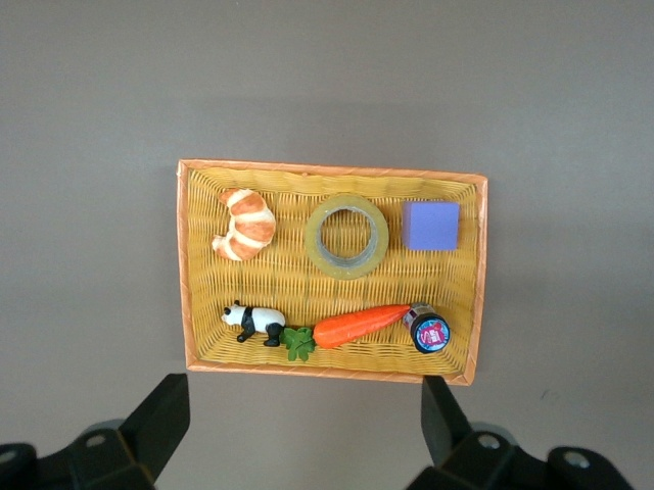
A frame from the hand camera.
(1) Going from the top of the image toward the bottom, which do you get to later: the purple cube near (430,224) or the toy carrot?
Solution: the toy carrot
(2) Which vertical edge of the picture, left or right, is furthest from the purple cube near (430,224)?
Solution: left
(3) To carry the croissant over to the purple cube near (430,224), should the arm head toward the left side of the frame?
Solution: no
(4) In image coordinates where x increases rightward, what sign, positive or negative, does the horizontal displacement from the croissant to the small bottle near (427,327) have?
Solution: positive
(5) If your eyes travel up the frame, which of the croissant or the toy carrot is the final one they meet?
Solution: the croissant
